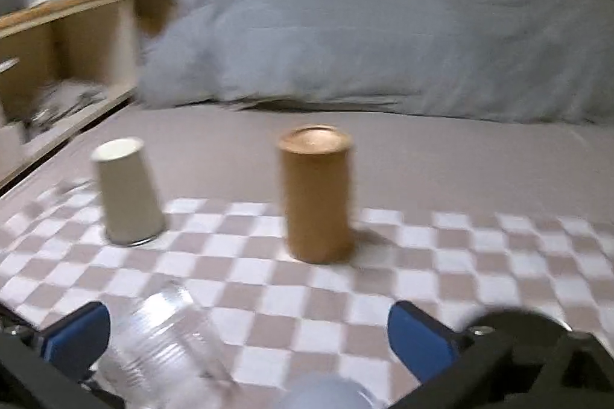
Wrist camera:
To bring the beige cup at (134, 218) over to the checkered cloth at (288, 318), does the robot need to move it down or up in the image?
a. down
b. up
-> a. down
I'm trying to figure out the layout here. Is the beige cup at (134, 218) on the left or the right of the checkered cloth at (288, 318) in the photo?
a. left
b. right
-> a. left
